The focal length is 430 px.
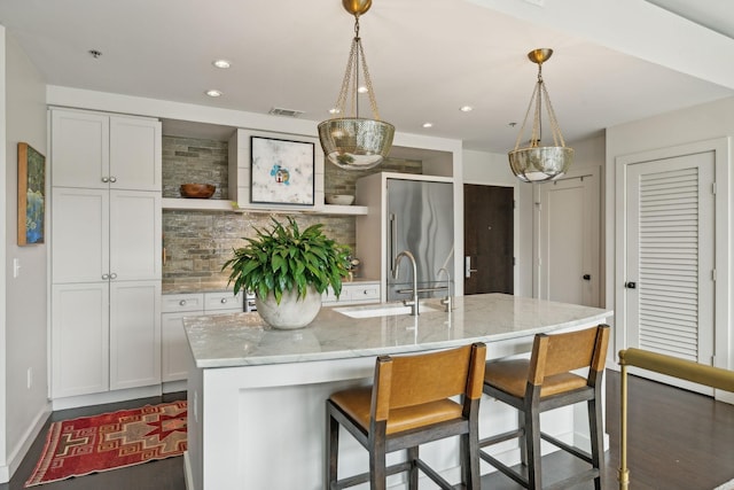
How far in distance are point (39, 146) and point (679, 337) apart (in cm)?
558

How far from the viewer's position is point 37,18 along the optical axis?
238cm

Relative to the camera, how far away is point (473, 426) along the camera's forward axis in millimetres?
1789

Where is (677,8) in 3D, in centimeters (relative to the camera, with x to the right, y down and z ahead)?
(204, -155, 283)

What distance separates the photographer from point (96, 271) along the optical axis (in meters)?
3.52

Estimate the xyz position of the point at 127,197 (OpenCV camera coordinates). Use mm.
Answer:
(-2011, -395, 3621)

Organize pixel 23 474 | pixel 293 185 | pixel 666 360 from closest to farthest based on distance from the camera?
pixel 666 360 → pixel 23 474 → pixel 293 185

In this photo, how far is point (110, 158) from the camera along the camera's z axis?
11.7 ft

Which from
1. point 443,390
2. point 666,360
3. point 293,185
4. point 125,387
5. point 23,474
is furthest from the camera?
point 293,185

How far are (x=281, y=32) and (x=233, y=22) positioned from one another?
0.89ft

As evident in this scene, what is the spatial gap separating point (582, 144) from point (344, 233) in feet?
10.1

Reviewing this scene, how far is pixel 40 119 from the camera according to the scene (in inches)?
126

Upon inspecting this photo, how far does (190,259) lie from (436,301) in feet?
8.67

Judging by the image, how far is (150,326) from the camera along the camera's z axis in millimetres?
3688

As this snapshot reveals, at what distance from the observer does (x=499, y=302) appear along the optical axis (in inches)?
120

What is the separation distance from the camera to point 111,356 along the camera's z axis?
11.7ft

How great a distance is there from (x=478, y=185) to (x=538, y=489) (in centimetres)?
437

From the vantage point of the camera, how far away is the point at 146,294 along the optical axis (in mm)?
3680

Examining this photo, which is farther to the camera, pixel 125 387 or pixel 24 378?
pixel 125 387

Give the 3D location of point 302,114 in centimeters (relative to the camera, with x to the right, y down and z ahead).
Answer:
(-62, -125, 410)

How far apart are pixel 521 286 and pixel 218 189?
422 cm

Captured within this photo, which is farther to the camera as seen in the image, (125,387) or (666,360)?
(125,387)
